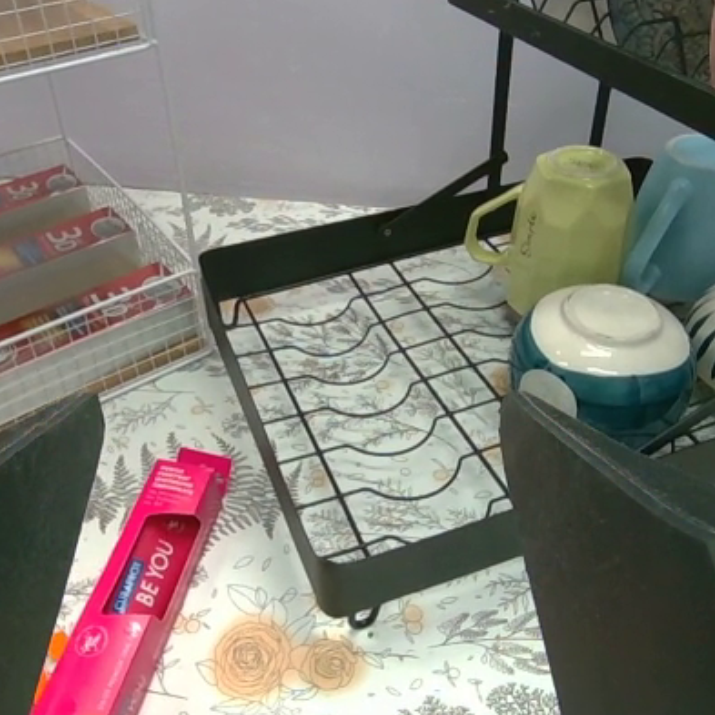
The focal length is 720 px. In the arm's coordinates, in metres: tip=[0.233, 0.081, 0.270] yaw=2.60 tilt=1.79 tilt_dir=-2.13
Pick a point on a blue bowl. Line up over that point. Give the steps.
Blue bowl: at (601, 350)
Going straight down, the gripper lands: below the image
Offset right in the image: about 0.160 m
Offset up in the image: about 0.209 m
Image right, in the arm's axes = (cos(yaw), sin(yaw)) = (cos(2.60), sin(2.60)) = (-0.857, 0.516)
Image up, in the arm's axes = (-sin(yaw), cos(yaw)) = (-0.516, -0.857)
Move = offset right * image right + offset up * image up = 0.160 * (-0.857, 0.516) + 0.209 * (-0.516, -0.857) = (-0.245, -0.097) m
Target = tip + move = (0.233, 0.081) + (-0.245, -0.097) = (-0.012, -0.016) m
Distance to move = sqrt((-0.245)^2 + (-0.097)^2) = 0.264 m
Lined up before the move (within 0.02 m)? 0.264 >= 0.02, so no
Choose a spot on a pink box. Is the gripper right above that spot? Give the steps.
Pink box: at (95, 692)
Going straight down, the gripper lands: below the image
Offset right in the image: about -0.112 m
Offset up in the image: about 0.046 m
Image right, in the arm's axes = (cos(yaw), sin(yaw)) = (cos(2.60), sin(2.60)) = (-0.857, 0.516)
Image up, in the arm's axes = (-sin(yaw), cos(yaw)) = (-0.516, -0.857)
Move = offset right * image right + offset up * image up = -0.112 * (-0.857, 0.516) + 0.046 * (-0.516, -0.857) = (0.072, -0.097) m
Target = tip + move = (0.233, 0.081) + (0.072, -0.097) = (0.305, -0.016) m
Distance to move = sqrt(0.072^2 + (-0.097)^2) = 0.121 m
Lined up (within 0.02 m)? 0.121 >= 0.02, so no
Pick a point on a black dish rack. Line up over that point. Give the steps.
Black dish rack: at (399, 304)
Going straight down, the gripper lands: below the image
Offset right in the image: about 0.060 m
Offset up in the image: about 0.363 m
Image right, in the arm's axes = (cos(yaw), sin(yaw)) = (cos(2.60), sin(2.60)) = (-0.857, 0.516)
Image up, in the arm's axes = (-sin(yaw), cos(yaw)) = (-0.516, -0.857)
Move = offset right * image right + offset up * image up = 0.060 * (-0.857, 0.516) + 0.363 * (-0.516, -0.857) = (-0.239, -0.280) m
Target = tip + move = (0.233, 0.081) + (-0.239, -0.280) = (-0.006, -0.199) m
Distance to move = sqrt((-0.239)^2 + (-0.280)^2) = 0.368 m
Lined up before the move (within 0.02 m)? 0.368 >= 0.02, so no
